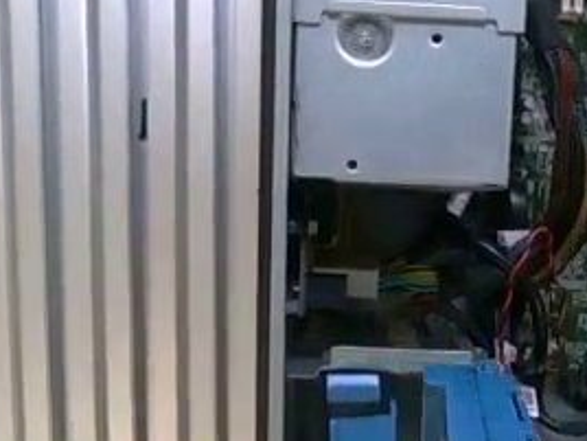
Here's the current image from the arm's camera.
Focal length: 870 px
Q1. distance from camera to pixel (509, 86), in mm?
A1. 255mm

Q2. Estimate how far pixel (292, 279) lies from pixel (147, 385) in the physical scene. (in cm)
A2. 18.1cm

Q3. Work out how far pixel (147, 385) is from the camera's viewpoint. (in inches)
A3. 17.0in

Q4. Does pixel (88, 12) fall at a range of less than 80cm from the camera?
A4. yes

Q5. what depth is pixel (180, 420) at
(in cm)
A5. 42.8cm

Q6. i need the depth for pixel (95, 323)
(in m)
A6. 0.435m

